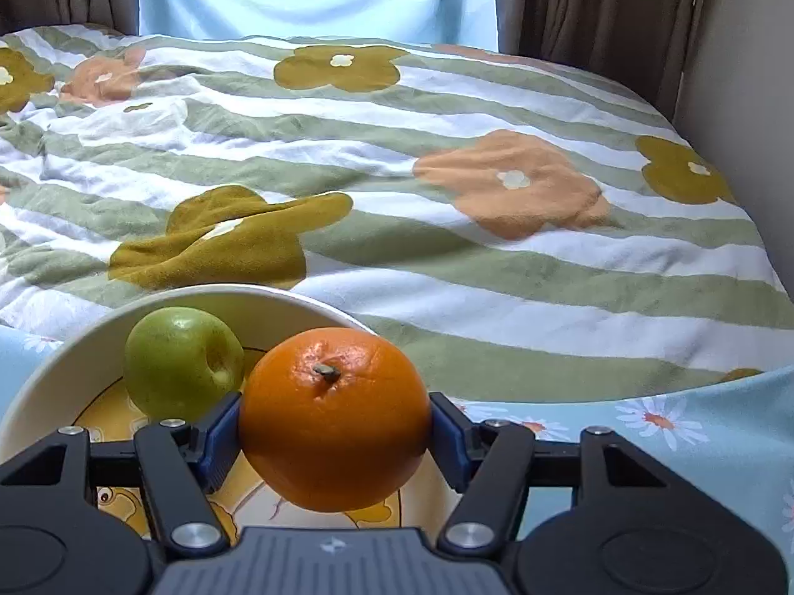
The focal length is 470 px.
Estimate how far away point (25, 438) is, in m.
0.177
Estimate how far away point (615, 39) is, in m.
0.954
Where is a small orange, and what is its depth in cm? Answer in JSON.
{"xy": [333, 417], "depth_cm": 11.0}
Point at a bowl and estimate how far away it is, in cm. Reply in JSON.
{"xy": [83, 373], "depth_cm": 20.6}
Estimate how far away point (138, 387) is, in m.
0.182
